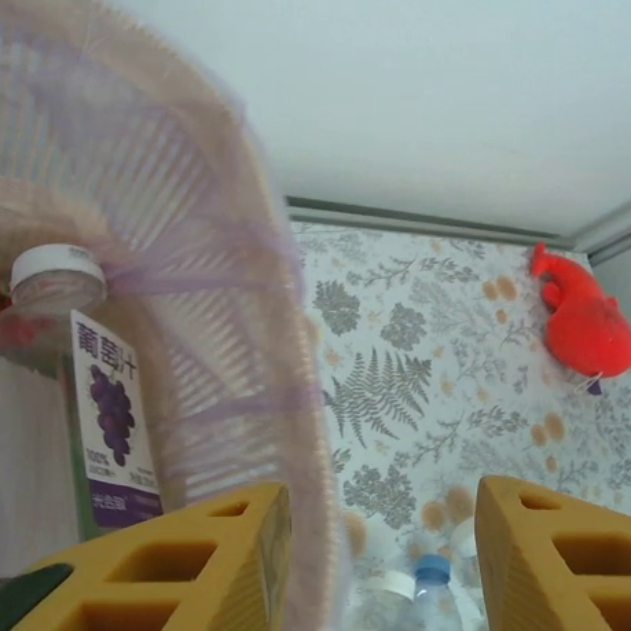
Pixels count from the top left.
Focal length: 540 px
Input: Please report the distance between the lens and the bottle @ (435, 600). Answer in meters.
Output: 0.512 meters
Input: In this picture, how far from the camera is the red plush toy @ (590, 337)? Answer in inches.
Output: 28.5 inches
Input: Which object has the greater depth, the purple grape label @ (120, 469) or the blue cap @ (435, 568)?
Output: the blue cap
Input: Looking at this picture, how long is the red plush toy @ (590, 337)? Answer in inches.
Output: 7.8 inches
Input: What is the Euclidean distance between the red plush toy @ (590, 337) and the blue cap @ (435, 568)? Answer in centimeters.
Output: 38.6 centimeters
